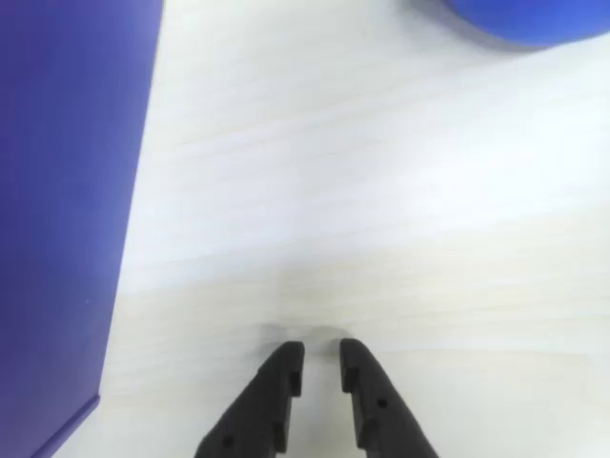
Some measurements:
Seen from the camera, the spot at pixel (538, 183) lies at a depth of 10.6 centimetres.
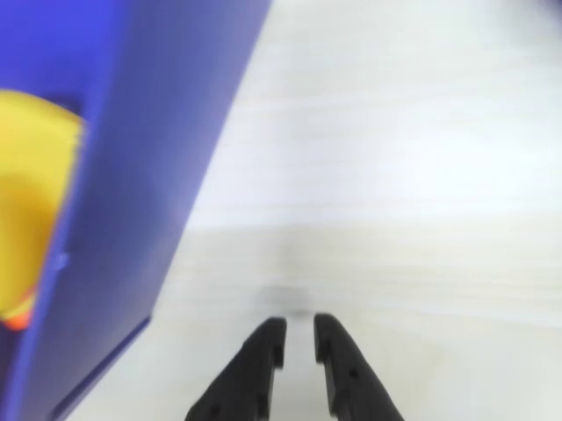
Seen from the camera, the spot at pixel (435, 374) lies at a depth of 11.2 centimetres.
